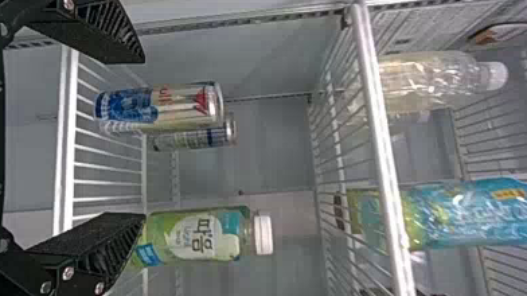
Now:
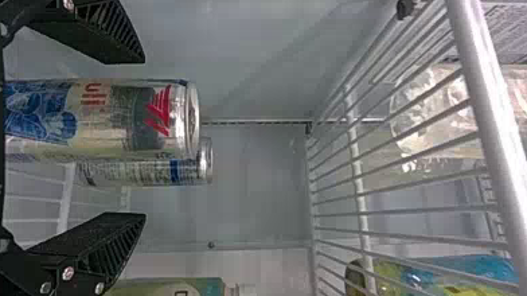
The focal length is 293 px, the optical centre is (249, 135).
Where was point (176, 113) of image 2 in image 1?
[209, 101]
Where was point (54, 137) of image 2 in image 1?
[147, 121]
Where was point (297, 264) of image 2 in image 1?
[305, 202]
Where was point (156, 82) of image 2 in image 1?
[196, 85]
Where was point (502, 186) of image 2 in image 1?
[371, 128]
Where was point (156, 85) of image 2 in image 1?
[197, 86]
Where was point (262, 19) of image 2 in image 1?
[257, 35]
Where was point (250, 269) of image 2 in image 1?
[270, 207]
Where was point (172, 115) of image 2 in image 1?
[207, 102]
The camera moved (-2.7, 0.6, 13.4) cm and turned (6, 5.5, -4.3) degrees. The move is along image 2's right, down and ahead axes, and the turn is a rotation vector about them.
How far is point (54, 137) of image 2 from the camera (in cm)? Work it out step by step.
Same point in image 1: (147, 121)
Lens distortion: small
With the camera's turn undone = (147, 121) rotated by (-6, -5.5, 4.3) degrees = (115, 143)
Shift in x = 115 - 54 = 61 px
Pixels from centre = 115 - 249 = -134 px
Depth = (focal length * move right - pixels from centre * move ahead) / shift = (293 * (-2.7) - (-134) * 13.4) / 61 = (-791.1 - (-1795.6)) / 61 = 1004.5 / 61 = 16.5 cm
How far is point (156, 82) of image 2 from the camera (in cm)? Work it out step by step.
Same point in image 1: (196, 85)
Lens distortion: small
With the camera's turn undone = (196, 85) rotated by (-6, -5.5, 4.3) degrees = (170, 110)
Shift in y = 110 - 82 = 28 px
Pixels from centre = 110 - 135 = -25 px
Depth = (focal length * move down - pixels from centre * move ahead) / shift = (293 * 0.6 - (-25) * 13.4) / 28 = (175.8 - (-335)) / 28 = 510.8 / 28 = 18.2 cm
